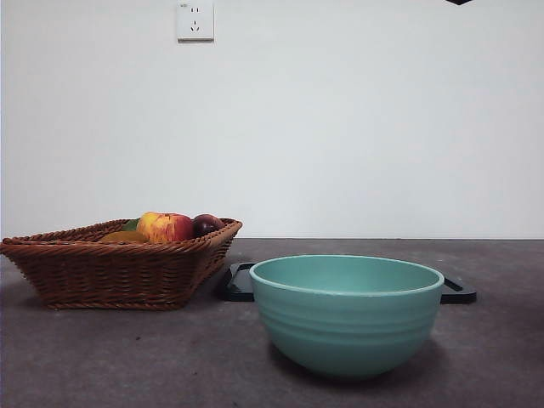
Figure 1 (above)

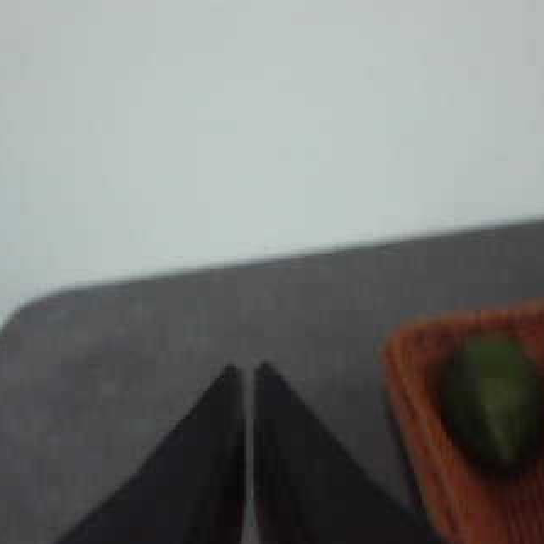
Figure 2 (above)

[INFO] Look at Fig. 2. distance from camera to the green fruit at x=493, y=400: 40.0 cm
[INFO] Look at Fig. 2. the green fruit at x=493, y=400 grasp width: 5.4 cm
